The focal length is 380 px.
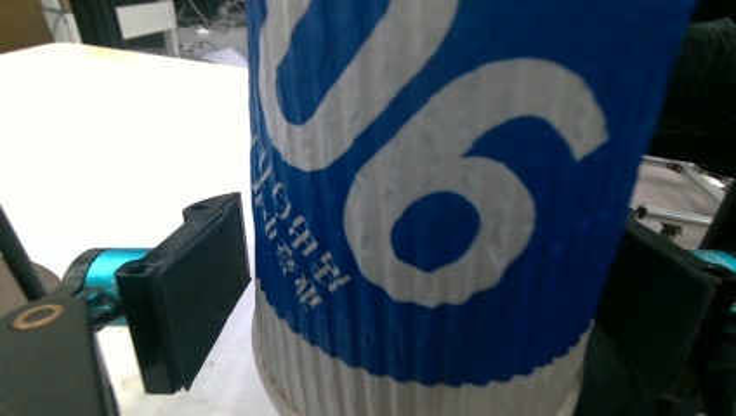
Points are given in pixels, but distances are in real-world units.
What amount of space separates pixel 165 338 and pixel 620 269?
0.090 metres

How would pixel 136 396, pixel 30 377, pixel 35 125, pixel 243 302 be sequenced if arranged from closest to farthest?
pixel 30 377, pixel 136 396, pixel 243 302, pixel 35 125

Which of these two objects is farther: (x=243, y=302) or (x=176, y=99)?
(x=176, y=99)

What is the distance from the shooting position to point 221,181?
25.9 cm

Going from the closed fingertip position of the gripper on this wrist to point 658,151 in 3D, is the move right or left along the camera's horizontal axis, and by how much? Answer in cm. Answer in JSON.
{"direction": "right", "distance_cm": 21.7}

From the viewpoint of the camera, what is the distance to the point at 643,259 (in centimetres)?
7.3

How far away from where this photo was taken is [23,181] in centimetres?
23.5

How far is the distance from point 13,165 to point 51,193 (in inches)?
1.96

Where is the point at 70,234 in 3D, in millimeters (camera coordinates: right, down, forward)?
(-160, 15, 201)

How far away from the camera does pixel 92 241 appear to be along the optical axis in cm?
19.8

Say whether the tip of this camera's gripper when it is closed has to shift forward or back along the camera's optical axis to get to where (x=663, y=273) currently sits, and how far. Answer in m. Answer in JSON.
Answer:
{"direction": "back", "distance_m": 0.045}

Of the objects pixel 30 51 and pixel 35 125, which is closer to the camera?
pixel 35 125

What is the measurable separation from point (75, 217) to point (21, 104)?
0.649 ft

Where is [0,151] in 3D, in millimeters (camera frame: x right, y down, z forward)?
(-254, -39, 259)

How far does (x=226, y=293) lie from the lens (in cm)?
8.8

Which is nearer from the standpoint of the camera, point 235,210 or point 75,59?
point 235,210

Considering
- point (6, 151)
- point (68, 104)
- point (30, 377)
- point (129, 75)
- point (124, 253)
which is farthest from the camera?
point (129, 75)

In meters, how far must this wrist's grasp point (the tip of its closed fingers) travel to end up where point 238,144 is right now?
0.230

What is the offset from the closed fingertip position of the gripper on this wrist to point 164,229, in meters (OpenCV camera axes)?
(-0.125, 0.005, 0.099)

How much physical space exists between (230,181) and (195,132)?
0.087 meters

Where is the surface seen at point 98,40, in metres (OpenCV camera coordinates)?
(-0.773, -0.479, 1.070)

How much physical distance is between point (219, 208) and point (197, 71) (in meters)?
0.429

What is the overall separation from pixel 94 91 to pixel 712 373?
18.44 inches

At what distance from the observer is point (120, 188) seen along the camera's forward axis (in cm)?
24.0

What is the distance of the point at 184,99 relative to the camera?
372 millimetres

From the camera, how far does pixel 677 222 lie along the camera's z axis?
1392 millimetres

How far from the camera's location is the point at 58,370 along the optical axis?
0.046 metres
